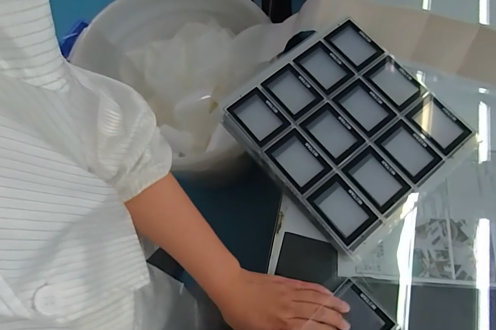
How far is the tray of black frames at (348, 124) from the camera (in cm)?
51.8
